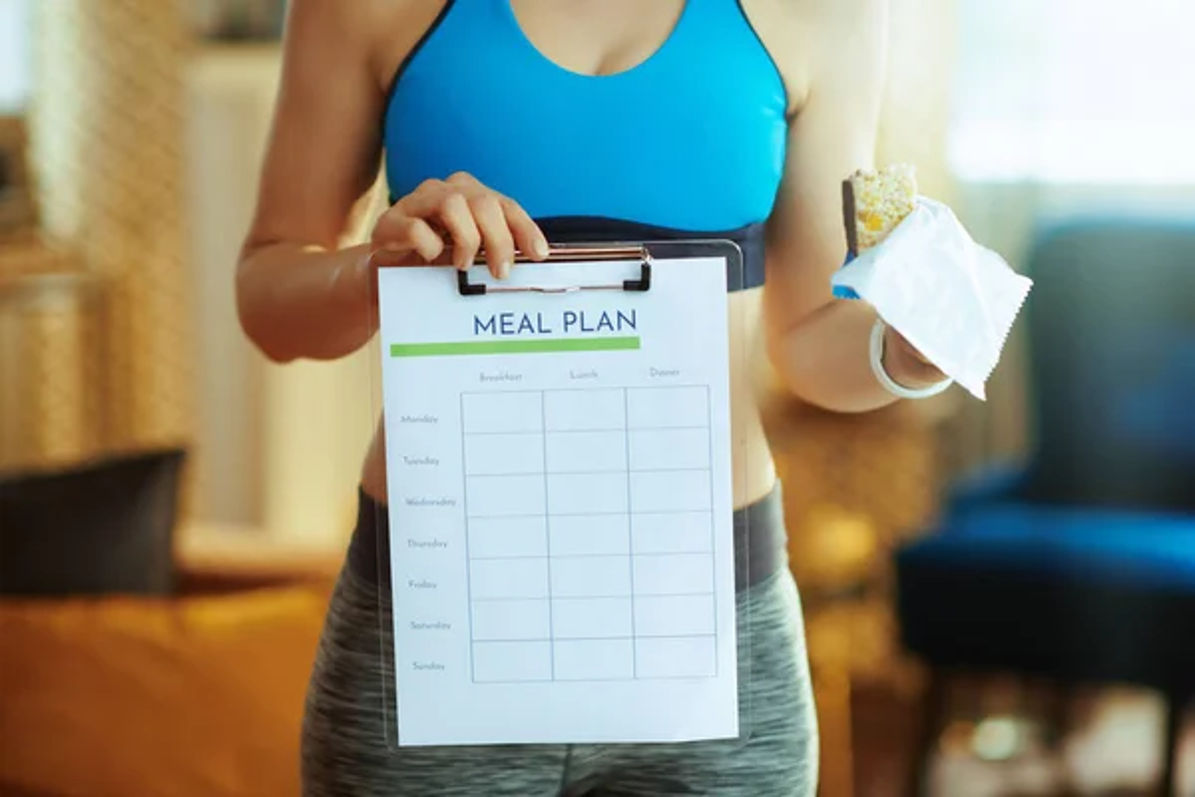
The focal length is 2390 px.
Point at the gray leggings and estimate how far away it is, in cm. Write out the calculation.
Pixel: (558, 768)
Endpoints: (303, 724), (813, 720)
Size in the image = √((813 − 303)² + (724 − 720)²) = 510 px
Physical size ≈ 33.7 cm
Depth = focal length × physical size ÷ size in the image = 2390 × 33.7 ÷ 510 = 157.9 cm
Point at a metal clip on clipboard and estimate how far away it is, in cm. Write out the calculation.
Pixel: (570, 258)
Endpoints: (457, 283), (650, 262)
Size in the image = √((650 − 457)² + (283 − 262)²) = 194 px
Physical size ≈ 12.3 cm
Depth = focal length × physical size ÷ size in the image = 2390 × 12.3 ÷ 194 = 151.5 cm
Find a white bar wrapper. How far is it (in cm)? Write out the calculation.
Pixel: (941, 291)
Endpoints: (885, 240), (1000, 349)
Size in the image = √((1000 − 885)² + (349 − 240)²) = 158 px
Physical size ≈ 9.7 cm
Depth = focal length × physical size ÷ size in the image = 2390 × 9.7 ÷ 158 = 146.7 cm
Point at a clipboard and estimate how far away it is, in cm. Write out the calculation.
Pixel: (562, 499)
Endpoints: (554, 742), (574, 244)
Size in the image = √((574 − 554)² + (742 − 244)²) = 498 px
Physical size ≈ 31.9 cm
Depth = focal length × physical size ÷ size in the image = 2390 × 31.9 ÷ 498 = 153.1 cm
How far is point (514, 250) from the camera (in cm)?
149.9
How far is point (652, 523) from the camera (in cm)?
153.0
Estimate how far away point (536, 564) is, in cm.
153.4
